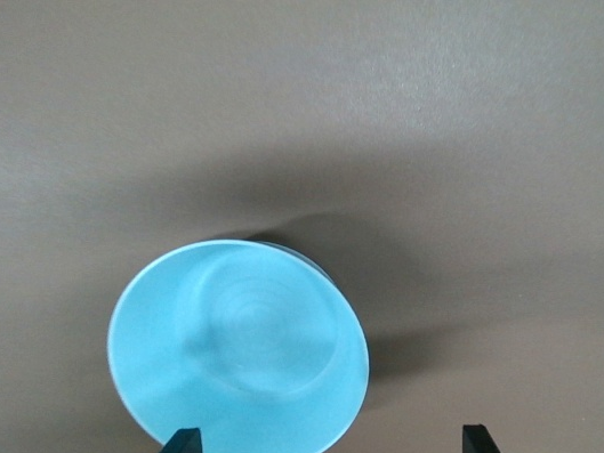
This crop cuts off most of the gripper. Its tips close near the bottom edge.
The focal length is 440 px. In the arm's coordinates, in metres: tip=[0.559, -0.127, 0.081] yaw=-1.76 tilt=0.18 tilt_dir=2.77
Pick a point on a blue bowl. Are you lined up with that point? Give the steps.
Blue bowl: at (236, 341)
Going straight down, the gripper lands at: (346, 341)
Offset right in the image ≈ -0.064 m
Offset up in the image ≈ -0.005 m
Image right, in the arm's axes = (cos(yaw), sin(yaw)) = (cos(-1.76), sin(-1.76)) = (-0.188, -0.982)
Image up, in the arm's axes = (-sin(yaw), cos(yaw)) = (0.982, -0.188)
Move = offset right · image right + offset up · image up = -0.064 · (-0.188, -0.982) + (-0.005) · (0.982, -0.188) = (0.007, 0.064) m
New position = tip + move = (0.559, -0.127) + (0.007, 0.064) = (0.566, -0.063) m
Distance to move = √(0.007² + 0.064²) = 0.064 m
Lined up (within 0.02 m)? 0.064 ≥ 0.02, so no
